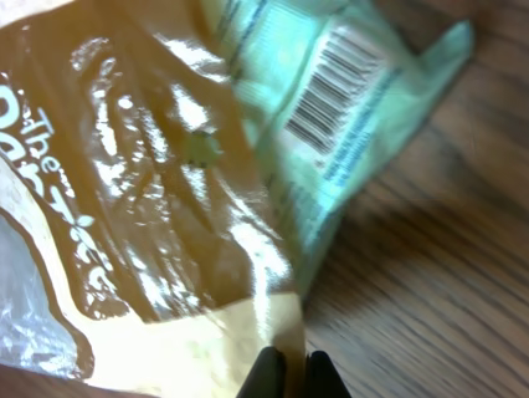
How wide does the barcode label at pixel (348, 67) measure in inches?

0.4 in.

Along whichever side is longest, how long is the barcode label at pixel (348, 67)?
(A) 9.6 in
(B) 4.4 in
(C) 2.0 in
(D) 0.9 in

D

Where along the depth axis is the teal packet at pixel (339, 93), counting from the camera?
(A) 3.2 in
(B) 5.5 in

A

